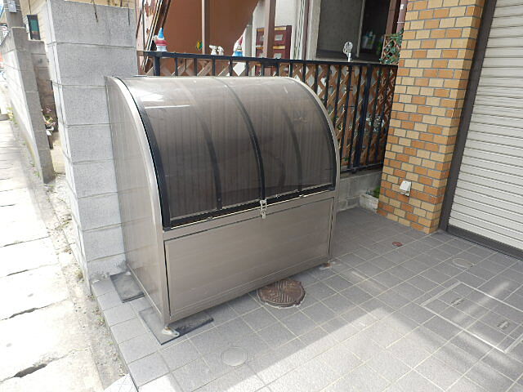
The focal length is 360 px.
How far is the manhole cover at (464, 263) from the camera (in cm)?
254.5
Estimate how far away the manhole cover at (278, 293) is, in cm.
218.5
